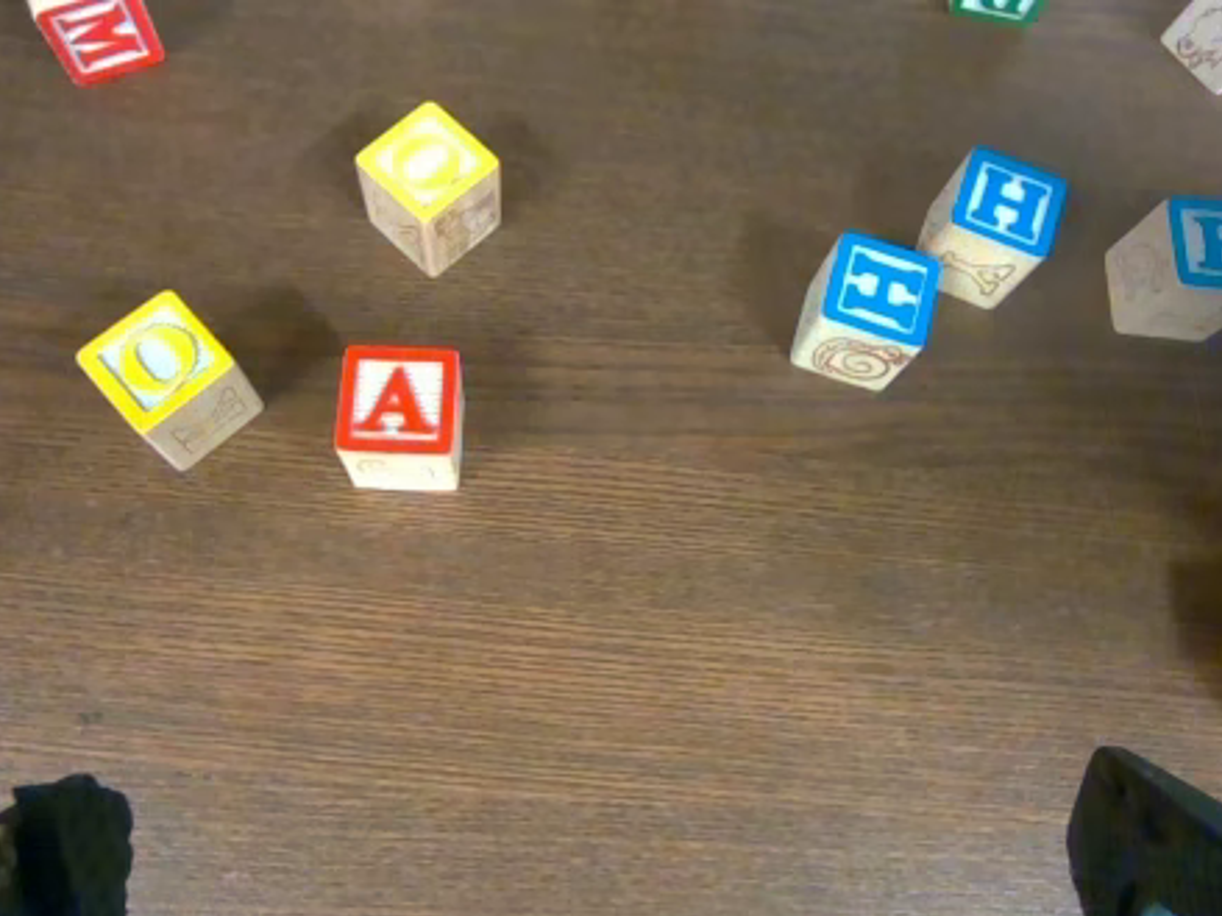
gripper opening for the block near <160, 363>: 4 centimetres
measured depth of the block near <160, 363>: 23 centimetres
